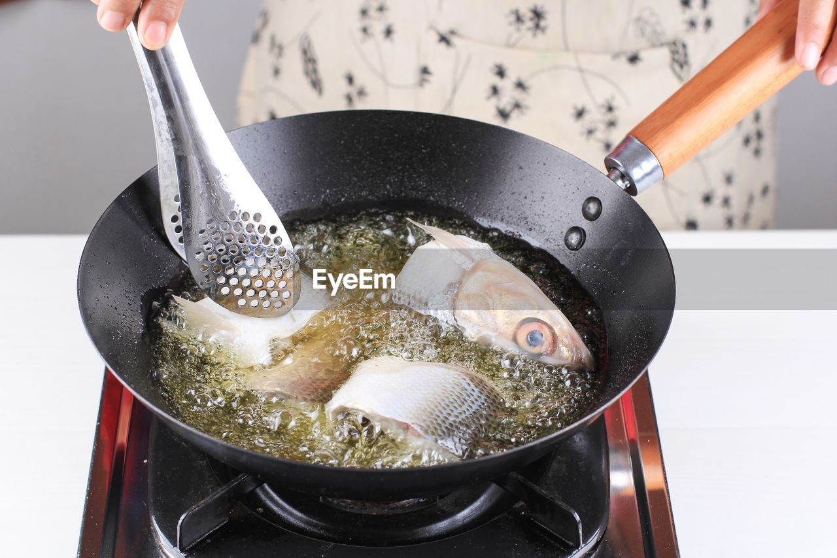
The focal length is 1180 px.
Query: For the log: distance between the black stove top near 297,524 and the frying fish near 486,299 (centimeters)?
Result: 16.9 centimeters
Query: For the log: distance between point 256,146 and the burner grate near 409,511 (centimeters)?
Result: 24.9 centimeters
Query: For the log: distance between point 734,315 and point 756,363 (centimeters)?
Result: 3.9 centimeters
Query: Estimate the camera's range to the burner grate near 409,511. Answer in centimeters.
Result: 56.7 centimeters
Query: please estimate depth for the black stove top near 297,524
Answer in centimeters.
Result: 55.8 centimeters
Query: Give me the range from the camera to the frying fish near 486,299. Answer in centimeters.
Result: 65.0 centimeters
